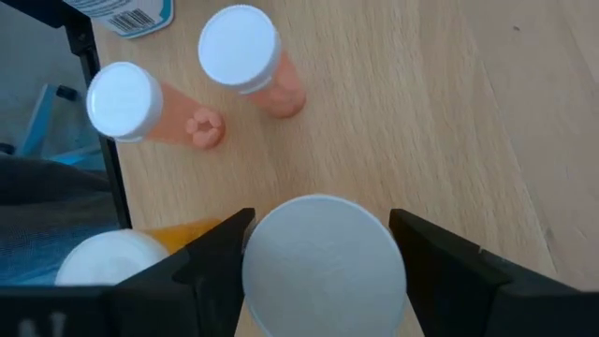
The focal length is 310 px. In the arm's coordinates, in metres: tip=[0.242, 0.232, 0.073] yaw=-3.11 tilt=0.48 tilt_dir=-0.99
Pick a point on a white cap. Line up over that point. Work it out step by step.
White cap: pixel (322, 267)
Where the gripper would land: (326, 218)
Gap right in the image ~ 0.003 m
Gap up in the image ~ -0.010 m
Image right, in the arm's axes = (cos(yaw), sin(yaw)) = (cos(-3.11), sin(-3.11)) = (-1.000, -0.032)
Image up, in the arm's axes = (-sin(yaw), cos(yaw)) = (0.032, -1.000)
Move = gap right * image right + gap up * image up = 0.003 * (-1.000, -0.032) + (-0.010) * (0.032, -1.000) = (-0.003, 0.010) m
Goal = tip + move = (0.242, 0.232) + (-0.003, 0.010) = (0.239, 0.242) m
Distance to move = sqrt((-0.003)**2 + 0.010**2) = 0.010 m
Lined up to begin with (within 0.02 m)? 0.010 < 0.02, so yes
